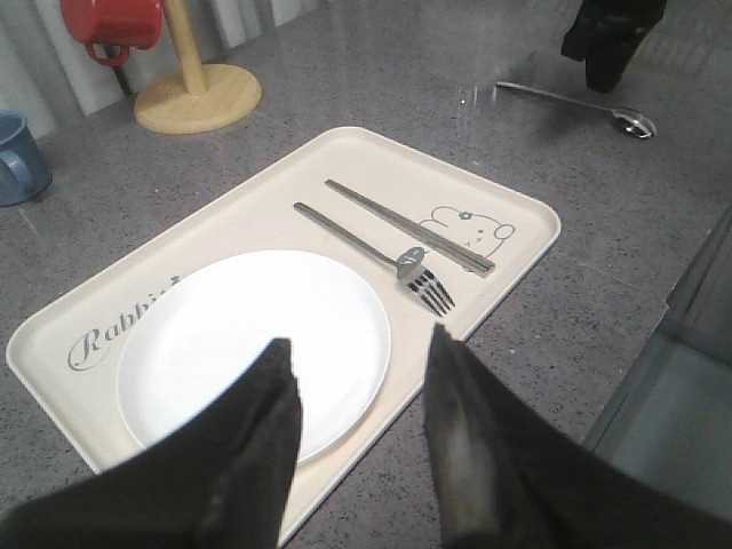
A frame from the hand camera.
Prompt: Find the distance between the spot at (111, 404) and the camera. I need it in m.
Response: 0.377 m

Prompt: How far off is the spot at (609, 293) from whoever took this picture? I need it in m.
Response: 0.422 m

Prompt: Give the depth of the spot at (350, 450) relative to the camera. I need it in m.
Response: 0.341 m

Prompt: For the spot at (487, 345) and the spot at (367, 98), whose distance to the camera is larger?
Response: the spot at (367, 98)

